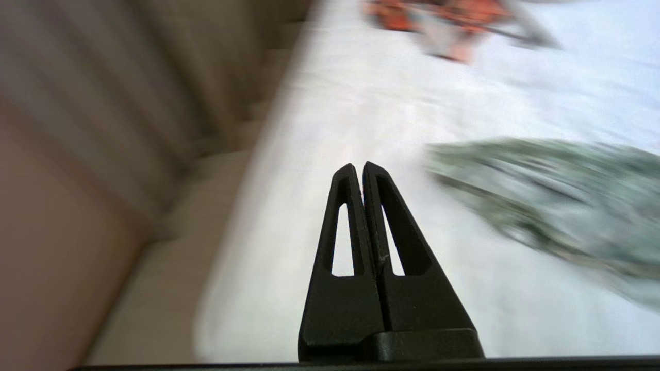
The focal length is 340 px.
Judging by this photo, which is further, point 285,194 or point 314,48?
point 314,48

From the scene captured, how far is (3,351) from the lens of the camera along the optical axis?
888 millimetres

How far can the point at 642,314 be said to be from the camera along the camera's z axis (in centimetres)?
46.6

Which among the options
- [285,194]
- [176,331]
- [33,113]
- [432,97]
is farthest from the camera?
[176,331]

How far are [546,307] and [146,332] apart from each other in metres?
1.230

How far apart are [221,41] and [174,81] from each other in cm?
30.1

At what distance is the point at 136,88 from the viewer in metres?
1.251

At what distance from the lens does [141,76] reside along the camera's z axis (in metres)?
1.265

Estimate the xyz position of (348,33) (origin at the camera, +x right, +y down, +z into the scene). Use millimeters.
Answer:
(55, -464, 986)

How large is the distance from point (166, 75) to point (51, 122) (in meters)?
0.523

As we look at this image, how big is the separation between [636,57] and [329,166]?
752mm

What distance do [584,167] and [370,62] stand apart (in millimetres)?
556

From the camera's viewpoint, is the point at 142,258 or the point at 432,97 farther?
the point at 142,258

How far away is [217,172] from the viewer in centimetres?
159.4

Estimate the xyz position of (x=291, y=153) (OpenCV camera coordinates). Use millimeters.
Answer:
(-86, -78, 729)

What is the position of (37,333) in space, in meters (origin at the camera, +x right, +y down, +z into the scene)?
(-0.866, 0.428, 0.972)

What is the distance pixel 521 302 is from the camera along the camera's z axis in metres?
0.498

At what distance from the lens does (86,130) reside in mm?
1070

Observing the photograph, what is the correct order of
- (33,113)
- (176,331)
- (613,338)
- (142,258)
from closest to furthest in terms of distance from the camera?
(613,338) → (33,113) → (176,331) → (142,258)

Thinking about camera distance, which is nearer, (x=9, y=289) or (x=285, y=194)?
(x=285, y=194)

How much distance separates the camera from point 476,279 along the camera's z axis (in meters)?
0.527

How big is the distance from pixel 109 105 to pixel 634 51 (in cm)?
153.2

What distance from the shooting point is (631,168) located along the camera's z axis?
554 millimetres
